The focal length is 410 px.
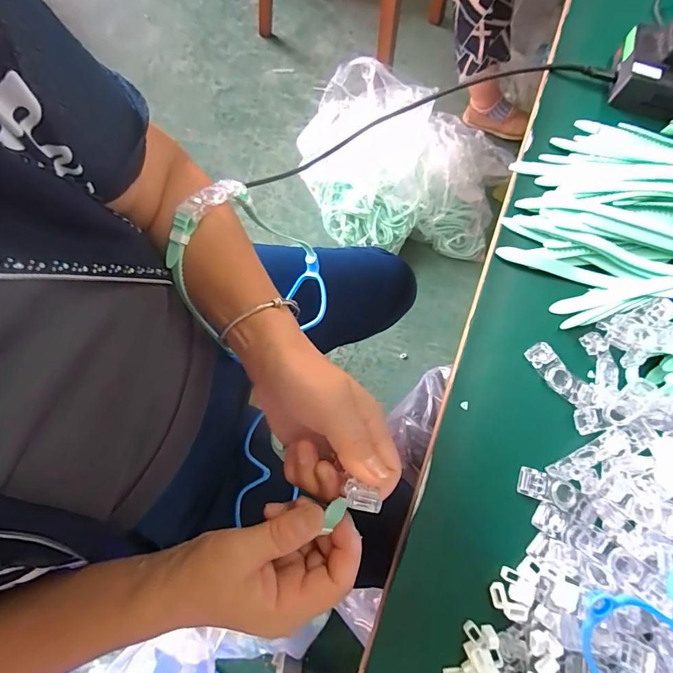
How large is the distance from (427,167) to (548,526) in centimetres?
98.1

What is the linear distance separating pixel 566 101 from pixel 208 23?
138.9cm

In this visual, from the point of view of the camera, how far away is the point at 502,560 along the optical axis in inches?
11.25

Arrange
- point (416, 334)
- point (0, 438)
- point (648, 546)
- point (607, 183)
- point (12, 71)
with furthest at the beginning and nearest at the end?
point (416, 334) → point (607, 183) → point (648, 546) → point (0, 438) → point (12, 71)

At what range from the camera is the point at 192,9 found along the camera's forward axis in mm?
1352

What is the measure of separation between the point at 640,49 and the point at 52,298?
533 millimetres

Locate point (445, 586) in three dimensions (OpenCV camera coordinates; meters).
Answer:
(0.077, 0.177, 0.288)

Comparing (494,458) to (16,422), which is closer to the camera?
(16,422)

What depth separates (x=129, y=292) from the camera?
0.890 ft

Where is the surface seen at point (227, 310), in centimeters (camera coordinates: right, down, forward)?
(-7.7, -1.9, 29.1)

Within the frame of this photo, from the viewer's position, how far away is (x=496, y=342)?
0.33 meters

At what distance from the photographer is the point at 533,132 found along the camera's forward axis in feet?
1.23

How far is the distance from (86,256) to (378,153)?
96.4cm

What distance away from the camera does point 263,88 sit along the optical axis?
4.234 feet

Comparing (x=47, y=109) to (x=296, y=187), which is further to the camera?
(x=296, y=187)

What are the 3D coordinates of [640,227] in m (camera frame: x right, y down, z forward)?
(0.262, -0.094, 0.340)

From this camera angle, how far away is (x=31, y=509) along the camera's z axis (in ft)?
0.72

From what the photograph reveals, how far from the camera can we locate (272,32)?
4.425ft

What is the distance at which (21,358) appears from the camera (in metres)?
0.21

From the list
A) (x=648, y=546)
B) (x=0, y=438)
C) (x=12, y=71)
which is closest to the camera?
(x=12, y=71)

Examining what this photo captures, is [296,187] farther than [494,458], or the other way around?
[296,187]

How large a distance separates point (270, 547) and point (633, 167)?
16.60 inches

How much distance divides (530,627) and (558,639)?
2.0cm
